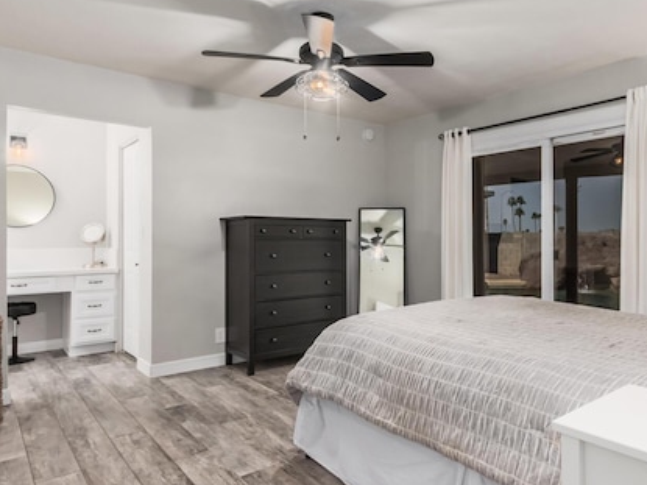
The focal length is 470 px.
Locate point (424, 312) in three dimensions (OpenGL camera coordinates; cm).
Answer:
(53, -36, -238)

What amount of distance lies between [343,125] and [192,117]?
1583 mm

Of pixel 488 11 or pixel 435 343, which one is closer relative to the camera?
pixel 435 343

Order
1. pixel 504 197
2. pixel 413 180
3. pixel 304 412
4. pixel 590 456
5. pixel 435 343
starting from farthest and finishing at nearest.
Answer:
pixel 413 180, pixel 504 197, pixel 304 412, pixel 435 343, pixel 590 456

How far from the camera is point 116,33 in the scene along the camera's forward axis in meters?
3.17

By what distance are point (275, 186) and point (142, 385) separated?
2.06 m

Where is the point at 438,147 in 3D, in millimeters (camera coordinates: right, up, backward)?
(1182, 961, -4706)

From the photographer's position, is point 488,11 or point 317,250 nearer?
point 488,11

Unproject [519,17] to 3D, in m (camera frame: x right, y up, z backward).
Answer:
(1.15, 1.31, -2.68)

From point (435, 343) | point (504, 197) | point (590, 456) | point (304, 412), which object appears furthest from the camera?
point (504, 197)

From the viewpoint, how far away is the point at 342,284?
14.8ft

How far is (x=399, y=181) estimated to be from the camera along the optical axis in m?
5.19

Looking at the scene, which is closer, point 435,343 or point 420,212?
point 435,343

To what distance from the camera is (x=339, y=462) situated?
2185 millimetres

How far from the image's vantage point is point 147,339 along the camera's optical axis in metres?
4.15

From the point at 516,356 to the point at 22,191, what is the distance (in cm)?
520

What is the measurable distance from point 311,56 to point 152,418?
2.43 meters

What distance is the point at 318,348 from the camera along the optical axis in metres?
2.32

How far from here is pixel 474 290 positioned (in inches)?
171

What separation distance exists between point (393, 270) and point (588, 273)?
197 cm

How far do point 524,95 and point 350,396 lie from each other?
315cm

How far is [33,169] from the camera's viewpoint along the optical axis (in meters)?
5.22

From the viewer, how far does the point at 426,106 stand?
4.57 metres
